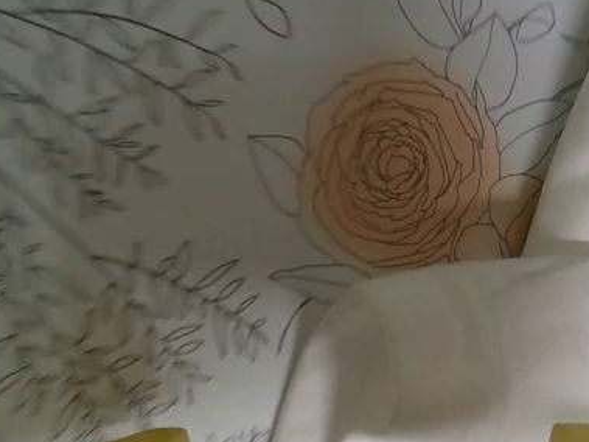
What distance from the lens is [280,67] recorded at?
0.348 feet

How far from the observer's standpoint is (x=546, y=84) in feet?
0.389

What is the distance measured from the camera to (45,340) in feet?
0.339

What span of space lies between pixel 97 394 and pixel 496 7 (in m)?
0.101

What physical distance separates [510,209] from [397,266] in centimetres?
2.7

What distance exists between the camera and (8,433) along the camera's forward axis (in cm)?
10.4

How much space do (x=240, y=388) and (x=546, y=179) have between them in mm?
72

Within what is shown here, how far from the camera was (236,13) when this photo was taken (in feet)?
0.339

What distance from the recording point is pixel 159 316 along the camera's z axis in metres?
0.107

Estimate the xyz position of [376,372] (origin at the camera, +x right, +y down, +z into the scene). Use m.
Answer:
(0.016, 0.030, 0.117)

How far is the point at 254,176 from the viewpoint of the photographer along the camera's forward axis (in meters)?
0.107

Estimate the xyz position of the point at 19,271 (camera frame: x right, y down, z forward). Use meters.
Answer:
(-0.044, 0.008, 0.101)

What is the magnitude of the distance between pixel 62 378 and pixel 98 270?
1.9cm

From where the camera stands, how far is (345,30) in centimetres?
10.8

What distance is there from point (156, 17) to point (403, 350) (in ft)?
0.242

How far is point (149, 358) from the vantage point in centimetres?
10.7

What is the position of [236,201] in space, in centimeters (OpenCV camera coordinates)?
(-1.0, -0.3, 10.7)
